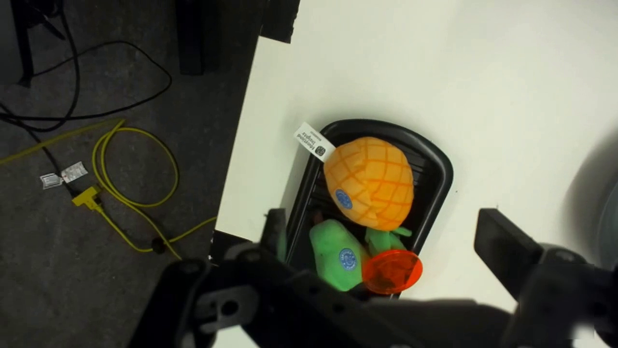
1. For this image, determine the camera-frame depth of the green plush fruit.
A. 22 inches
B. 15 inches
B. 15 inches
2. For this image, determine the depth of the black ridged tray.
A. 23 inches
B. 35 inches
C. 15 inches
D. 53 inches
C. 15 inches
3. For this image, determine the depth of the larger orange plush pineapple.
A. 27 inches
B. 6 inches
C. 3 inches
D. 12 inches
D. 12 inches
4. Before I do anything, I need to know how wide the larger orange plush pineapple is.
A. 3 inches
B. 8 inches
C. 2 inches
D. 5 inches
A. 3 inches
